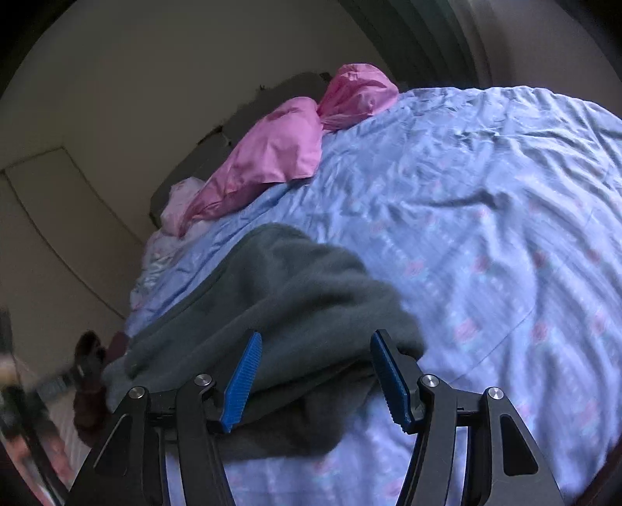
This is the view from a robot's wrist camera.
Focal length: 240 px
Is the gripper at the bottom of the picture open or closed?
The gripper is open, with its two fingers apart.
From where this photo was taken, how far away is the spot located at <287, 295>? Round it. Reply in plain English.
The camera is 16 centimeters from the spot located at <287, 295>.
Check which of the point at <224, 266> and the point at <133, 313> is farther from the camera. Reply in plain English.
The point at <133, 313> lies farther out.
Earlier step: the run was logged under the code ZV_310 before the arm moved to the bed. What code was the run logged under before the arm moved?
The run was logged under the code ZV_310.
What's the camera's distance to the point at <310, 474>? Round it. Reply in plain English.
Its depth is about 14 centimeters.
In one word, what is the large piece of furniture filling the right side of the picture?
Bed
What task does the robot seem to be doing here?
It seems to be picking up or tidying cloth items on a bed.
